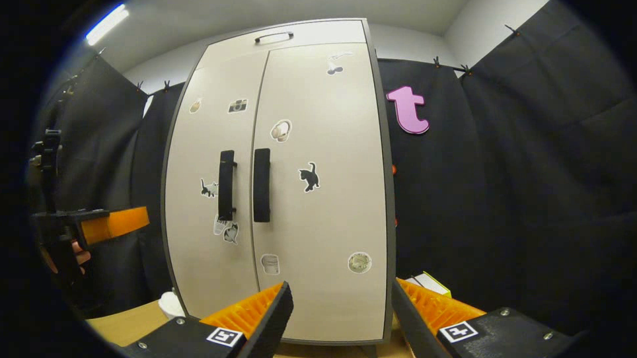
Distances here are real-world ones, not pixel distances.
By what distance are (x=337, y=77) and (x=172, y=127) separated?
16.40 inches

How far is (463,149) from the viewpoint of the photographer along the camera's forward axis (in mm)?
762

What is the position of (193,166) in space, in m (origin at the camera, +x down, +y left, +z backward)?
(-0.031, 0.272, -0.404)

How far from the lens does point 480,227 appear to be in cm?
69.0

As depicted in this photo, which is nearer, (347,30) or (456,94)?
(347,30)

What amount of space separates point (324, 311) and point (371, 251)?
0.536 feet

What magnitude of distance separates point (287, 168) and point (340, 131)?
12.3 cm

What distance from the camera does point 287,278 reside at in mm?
345

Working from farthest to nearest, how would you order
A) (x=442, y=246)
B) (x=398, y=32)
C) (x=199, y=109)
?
1. (x=398, y=32)
2. (x=442, y=246)
3. (x=199, y=109)

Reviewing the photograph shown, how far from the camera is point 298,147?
0.383 meters

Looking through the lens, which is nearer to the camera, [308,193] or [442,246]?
[308,193]

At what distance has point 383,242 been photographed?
1.114 ft

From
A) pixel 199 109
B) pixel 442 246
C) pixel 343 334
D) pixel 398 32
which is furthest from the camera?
pixel 398 32

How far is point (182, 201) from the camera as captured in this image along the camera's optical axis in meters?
0.394

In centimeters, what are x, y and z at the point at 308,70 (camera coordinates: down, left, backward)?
(-27.6, 2.8, -41.8)

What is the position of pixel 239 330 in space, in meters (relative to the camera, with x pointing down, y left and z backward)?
(0.088, 0.044, -0.077)

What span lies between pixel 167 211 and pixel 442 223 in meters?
0.925

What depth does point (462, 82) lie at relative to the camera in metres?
0.854

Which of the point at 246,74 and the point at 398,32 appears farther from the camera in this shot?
the point at 398,32

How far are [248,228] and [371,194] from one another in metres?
0.233

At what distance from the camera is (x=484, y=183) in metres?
0.719

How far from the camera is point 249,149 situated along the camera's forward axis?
39.4cm

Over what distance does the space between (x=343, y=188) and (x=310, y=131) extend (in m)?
0.134
